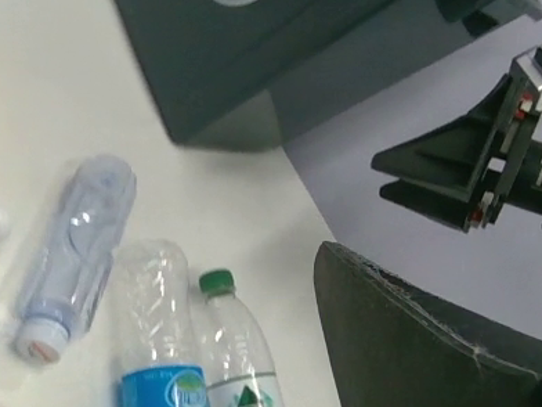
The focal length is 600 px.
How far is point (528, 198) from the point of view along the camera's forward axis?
50.7 cm

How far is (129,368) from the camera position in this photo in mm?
444

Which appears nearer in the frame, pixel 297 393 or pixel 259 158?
pixel 297 393

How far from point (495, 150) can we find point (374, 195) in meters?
0.380

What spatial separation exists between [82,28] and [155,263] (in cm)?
30.2

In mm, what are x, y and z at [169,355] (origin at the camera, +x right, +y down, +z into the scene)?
(-77, 114, 447)

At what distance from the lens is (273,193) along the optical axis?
0.785 m

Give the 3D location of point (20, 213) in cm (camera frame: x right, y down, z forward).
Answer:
(-20.1, 0.9, 45.6)

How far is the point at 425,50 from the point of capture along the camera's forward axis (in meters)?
0.650

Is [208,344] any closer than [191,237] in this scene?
Yes

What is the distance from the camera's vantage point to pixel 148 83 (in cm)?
66.9

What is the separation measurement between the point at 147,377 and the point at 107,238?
0.108m

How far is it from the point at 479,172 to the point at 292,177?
0.383 meters

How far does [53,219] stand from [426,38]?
1.298 ft

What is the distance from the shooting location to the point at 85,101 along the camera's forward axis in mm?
576

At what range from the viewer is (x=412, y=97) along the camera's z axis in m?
0.832

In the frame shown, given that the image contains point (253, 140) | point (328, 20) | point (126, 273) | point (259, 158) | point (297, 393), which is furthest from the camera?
point (259, 158)

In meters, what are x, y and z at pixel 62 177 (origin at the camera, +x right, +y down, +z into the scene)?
(-0.184, -0.022, 0.509)

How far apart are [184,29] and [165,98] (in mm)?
78

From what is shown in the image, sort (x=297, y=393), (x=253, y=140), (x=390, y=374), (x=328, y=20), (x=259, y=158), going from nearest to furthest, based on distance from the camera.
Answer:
1. (x=390, y=374)
2. (x=328, y=20)
3. (x=297, y=393)
4. (x=253, y=140)
5. (x=259, y=158)

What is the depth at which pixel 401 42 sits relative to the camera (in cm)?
59.8

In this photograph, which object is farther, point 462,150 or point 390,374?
point 462,150

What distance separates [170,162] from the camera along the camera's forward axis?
2.105ft
